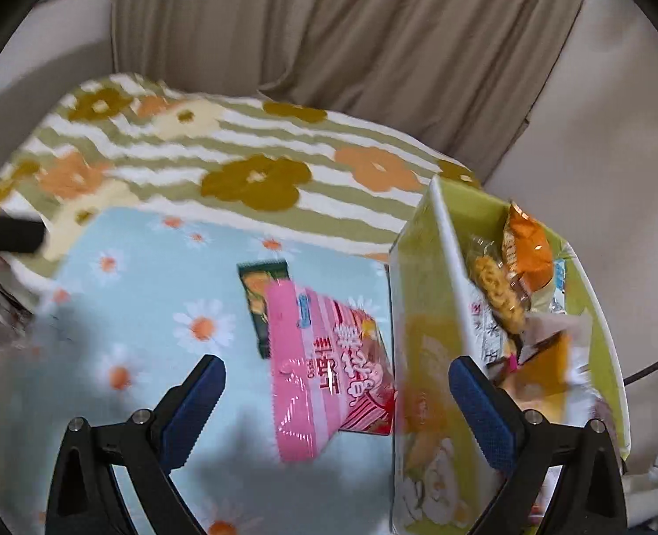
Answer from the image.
please estimate depth for the point at <240, 347>
I need it in centimeters. Tell me briefly. Roughly 21.9 centimetres from the viewpoint.
Please tell me the depth of the point at <427, 271> as seen from the camera. I need it in centimeters. Tell me briefly. 20.5 centimetres from the camera.
Estimate, in the real 3D scene, the distance from the point at <133, 407> to the point at <482, 180>. I need it in centimeters. Tell me briefly. Close to 155.2 centimetres.
Does the point at <133, 407> fall at a range of less than 40 centimetres from the camera? Write 1 for yes and 0 for no. 1
